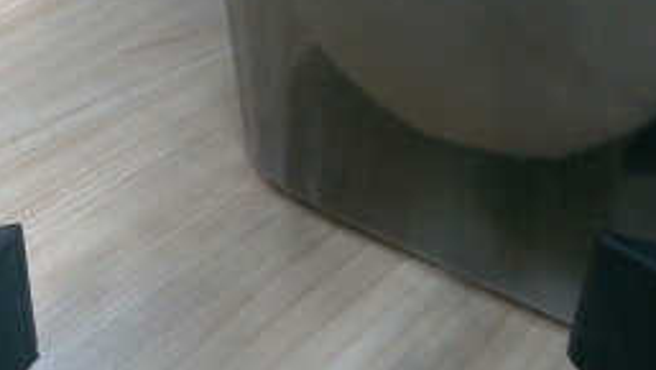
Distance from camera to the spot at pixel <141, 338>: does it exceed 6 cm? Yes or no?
yes
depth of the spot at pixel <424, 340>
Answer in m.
Looks like 0.143 m.
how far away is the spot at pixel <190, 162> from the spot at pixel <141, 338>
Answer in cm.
It comes to 5.7 cm.
